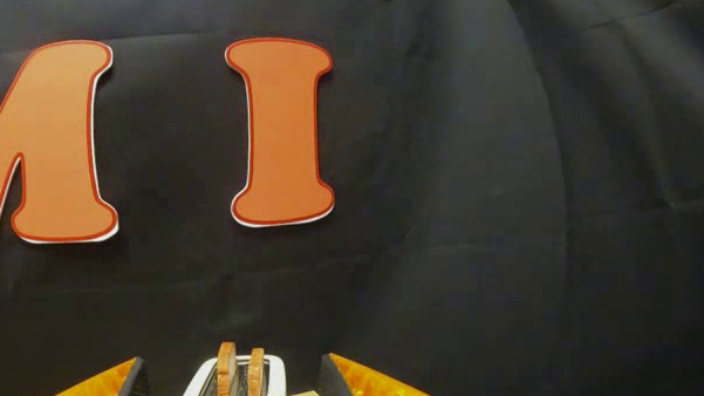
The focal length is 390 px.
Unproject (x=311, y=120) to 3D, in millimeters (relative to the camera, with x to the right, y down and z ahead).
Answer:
(-58, -133, 557)

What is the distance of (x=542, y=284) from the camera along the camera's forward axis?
0.565 meters

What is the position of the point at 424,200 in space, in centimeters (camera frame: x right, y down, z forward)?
(12.6, 0.6, 63.6)

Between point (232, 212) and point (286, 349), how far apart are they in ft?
0.931

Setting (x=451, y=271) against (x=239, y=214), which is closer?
(x=239, y=214)

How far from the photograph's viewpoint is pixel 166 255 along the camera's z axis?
1.520ft

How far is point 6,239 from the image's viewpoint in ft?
1.122

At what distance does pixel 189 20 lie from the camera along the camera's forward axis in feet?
1.547

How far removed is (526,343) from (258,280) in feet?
1.551

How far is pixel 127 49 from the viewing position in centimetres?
42.1

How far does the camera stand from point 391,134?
639 millimetres

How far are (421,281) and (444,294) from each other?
0.159ft

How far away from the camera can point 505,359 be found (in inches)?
21.71

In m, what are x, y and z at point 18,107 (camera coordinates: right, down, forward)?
(-0.432, -0.146, 0.339)

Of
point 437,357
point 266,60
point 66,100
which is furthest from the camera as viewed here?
point 437,357

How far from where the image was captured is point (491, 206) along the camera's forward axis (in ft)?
1.980

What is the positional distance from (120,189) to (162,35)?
266 millimetres

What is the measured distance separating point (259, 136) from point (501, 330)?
1.727 ft

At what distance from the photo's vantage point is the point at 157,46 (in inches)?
17.48

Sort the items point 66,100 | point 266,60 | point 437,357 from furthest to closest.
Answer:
point 437,357 > point 266,60 > point 66,100

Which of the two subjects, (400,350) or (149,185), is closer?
(149,185)

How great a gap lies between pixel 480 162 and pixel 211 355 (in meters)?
0.565

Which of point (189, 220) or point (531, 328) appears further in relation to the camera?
point (531, 328)
